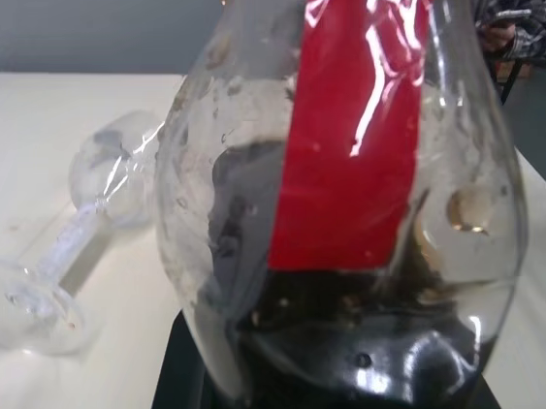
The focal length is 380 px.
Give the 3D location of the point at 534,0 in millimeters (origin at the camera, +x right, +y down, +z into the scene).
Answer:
(701, -548, 1018)

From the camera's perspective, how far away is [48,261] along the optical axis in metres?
0.20

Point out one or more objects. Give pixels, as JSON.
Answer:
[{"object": "clear stemmed wine glass", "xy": [72, 246]}]

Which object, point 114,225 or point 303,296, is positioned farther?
point 114,225

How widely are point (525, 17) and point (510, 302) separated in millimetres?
1078

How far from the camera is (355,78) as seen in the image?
0.198 feet

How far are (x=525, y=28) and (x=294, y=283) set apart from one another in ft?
4.06

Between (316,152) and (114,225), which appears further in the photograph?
(114,225)

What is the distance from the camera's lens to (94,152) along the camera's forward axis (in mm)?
249

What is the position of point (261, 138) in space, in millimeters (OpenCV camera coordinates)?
(-2, -12, 72)

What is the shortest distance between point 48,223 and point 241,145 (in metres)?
0.27

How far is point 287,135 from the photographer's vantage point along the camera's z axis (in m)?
0.07

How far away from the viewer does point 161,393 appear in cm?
6.2

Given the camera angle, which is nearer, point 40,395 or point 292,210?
point 292,210

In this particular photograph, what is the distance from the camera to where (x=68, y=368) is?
0.19 m

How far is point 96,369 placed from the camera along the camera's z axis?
192 mm

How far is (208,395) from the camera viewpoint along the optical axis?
0.209 feet
